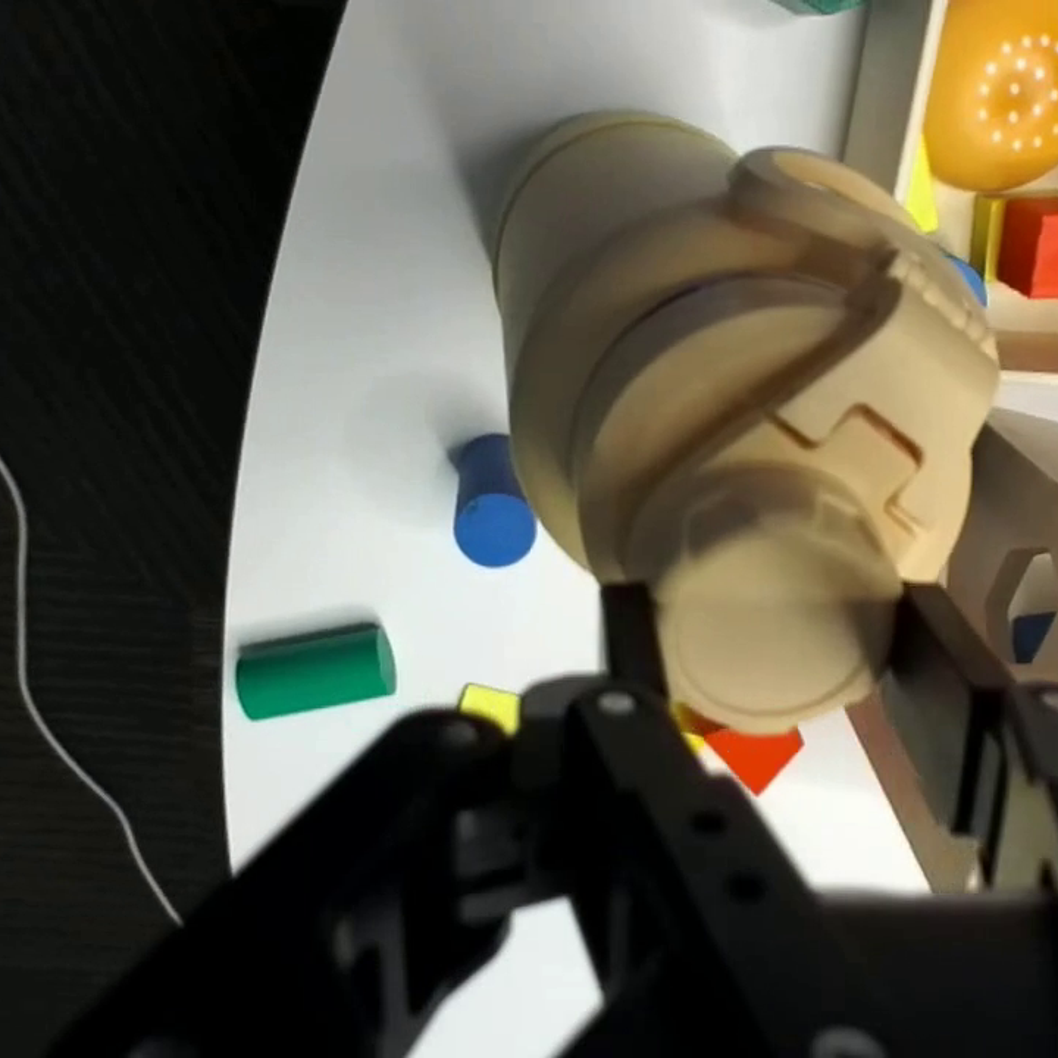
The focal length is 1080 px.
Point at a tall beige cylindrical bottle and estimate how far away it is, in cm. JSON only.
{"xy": [638, 325], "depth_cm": 19.2}
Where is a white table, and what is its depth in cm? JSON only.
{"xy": [372, 293], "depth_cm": 40.8}
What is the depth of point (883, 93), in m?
0.363
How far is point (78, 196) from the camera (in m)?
1.108
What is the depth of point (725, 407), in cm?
17.9
